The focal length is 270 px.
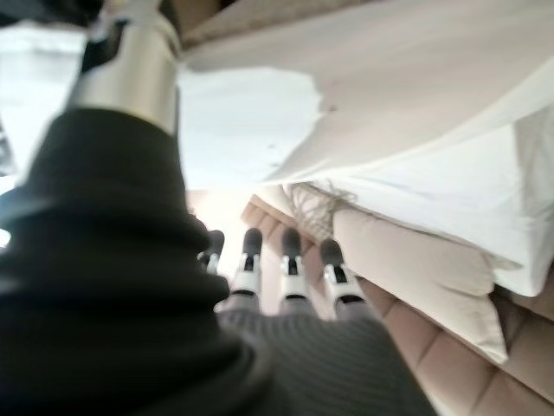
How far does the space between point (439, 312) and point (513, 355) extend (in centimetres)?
22.7

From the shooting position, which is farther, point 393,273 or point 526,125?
point 393,273

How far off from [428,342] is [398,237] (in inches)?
17.10

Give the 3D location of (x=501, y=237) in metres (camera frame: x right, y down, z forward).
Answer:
(0.617, 0.118, 0.679)

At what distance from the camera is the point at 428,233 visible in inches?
35.86

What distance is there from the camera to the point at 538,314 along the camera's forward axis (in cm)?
84.1

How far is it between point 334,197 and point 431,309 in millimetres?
539

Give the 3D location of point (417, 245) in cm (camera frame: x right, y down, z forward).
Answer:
(55.9, 18.8, 93.3)

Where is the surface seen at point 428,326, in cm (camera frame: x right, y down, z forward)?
(67.4, 52.8, 106.0)

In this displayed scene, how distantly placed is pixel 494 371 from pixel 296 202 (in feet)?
3.071

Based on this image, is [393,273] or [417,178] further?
[393,273]

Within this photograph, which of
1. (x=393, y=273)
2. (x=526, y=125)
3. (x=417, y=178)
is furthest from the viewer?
(x=393, y=273)

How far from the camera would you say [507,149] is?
470 millimetres

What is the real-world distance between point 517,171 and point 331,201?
0.752 metres

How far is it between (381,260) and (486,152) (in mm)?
669

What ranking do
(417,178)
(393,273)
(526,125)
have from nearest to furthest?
(526,125) → (417,178) → (393,273)

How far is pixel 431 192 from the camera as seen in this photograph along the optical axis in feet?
2.308

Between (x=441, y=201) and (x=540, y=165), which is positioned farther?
(x=441, y=201)

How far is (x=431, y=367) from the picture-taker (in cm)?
100.4

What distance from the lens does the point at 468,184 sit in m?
0.592

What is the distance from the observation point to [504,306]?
905mm

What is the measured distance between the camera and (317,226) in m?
1.368

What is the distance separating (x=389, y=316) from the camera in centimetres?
117.3
